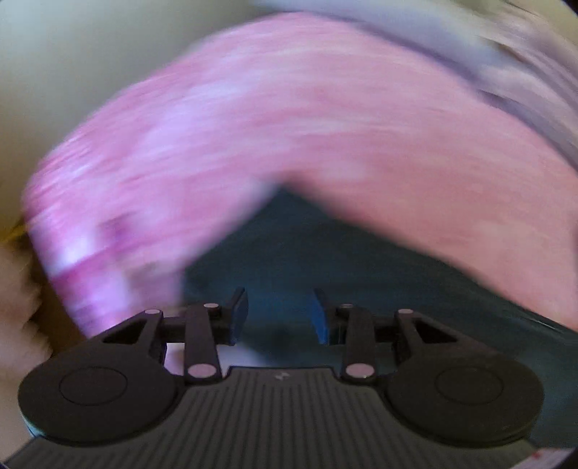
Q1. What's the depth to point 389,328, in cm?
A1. 9.1

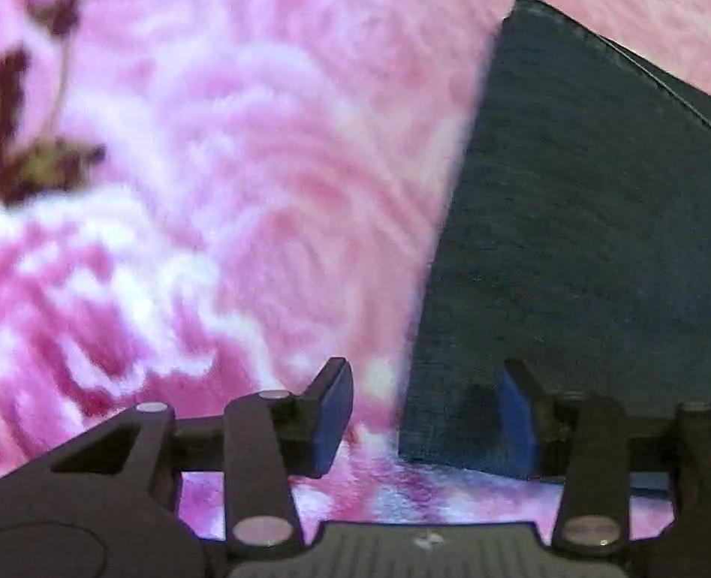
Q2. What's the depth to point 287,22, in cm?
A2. 21.5

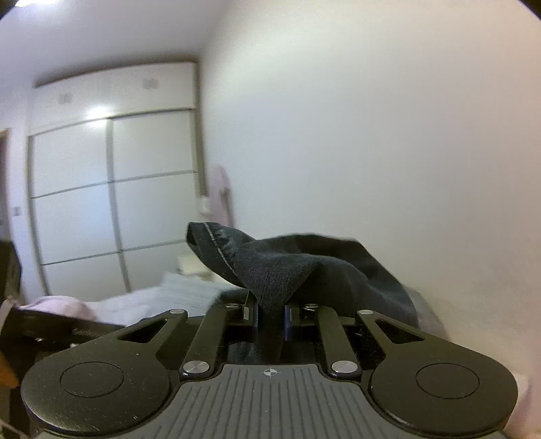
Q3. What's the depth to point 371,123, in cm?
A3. 51.5

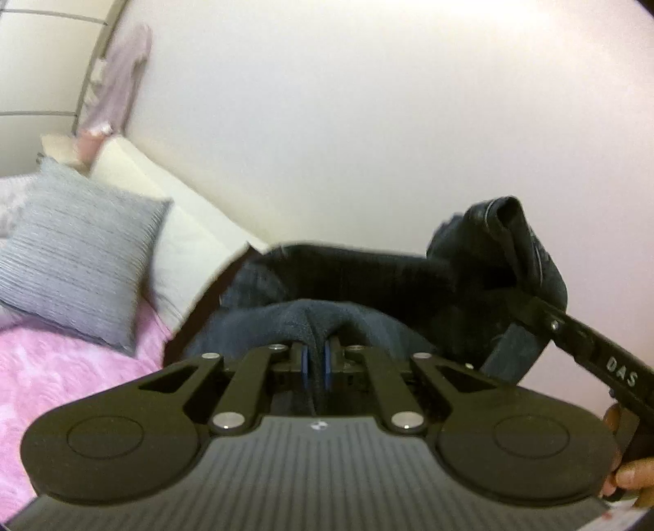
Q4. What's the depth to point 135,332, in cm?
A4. 61.9

